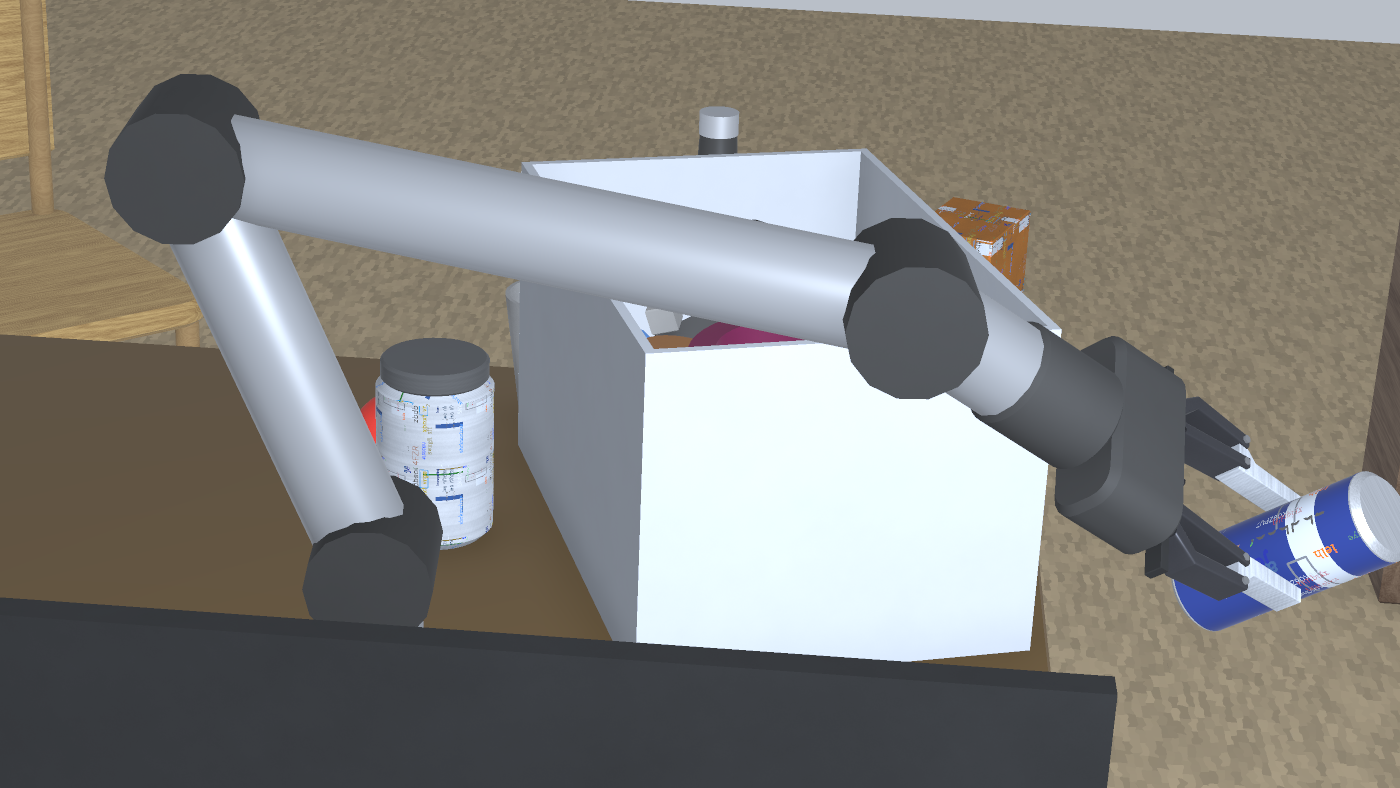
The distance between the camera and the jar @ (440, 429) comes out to 5.5 ft.
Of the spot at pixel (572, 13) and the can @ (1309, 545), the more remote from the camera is the spot at pixel (572, 13).
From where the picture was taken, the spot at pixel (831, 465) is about 5.0 ft away.
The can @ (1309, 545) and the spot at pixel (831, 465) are 1.0 ft apart.
